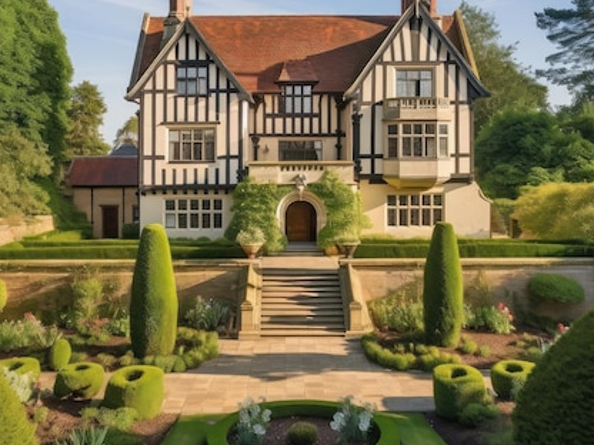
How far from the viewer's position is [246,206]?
2267cm

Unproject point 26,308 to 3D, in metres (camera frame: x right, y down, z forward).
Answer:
(-9.11, 2.89, 17.43)

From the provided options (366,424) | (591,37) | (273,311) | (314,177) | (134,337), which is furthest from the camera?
(591,37)

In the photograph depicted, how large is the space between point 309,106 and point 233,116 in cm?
389

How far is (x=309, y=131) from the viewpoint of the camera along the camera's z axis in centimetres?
2535

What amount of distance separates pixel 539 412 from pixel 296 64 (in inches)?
909

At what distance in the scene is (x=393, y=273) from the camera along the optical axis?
17817 millimetres

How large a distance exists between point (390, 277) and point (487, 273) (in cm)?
332

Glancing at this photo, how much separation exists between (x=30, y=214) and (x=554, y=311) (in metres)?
24.7

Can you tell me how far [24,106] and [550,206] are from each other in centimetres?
2779

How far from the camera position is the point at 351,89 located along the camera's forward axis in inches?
917

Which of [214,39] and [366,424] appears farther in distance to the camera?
[214,39]

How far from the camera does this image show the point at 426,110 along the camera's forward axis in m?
22.8

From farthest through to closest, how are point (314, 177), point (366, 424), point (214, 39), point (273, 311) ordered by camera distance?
point (214, 39), point (314, 177), point (273, 311), point (366, 424)

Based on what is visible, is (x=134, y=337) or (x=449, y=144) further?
(x=449, y=144)

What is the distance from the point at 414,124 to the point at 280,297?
10.8 meters

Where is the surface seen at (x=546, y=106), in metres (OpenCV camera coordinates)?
(24.86, -11.63, 50.33)

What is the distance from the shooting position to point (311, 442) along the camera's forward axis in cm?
881

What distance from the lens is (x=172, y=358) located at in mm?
13245

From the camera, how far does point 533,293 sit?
17.5 metres

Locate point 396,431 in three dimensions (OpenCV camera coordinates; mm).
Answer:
(1709, 3584, 8996)

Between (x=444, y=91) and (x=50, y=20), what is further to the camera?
(x=50, y=20)

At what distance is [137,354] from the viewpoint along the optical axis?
44.3ft
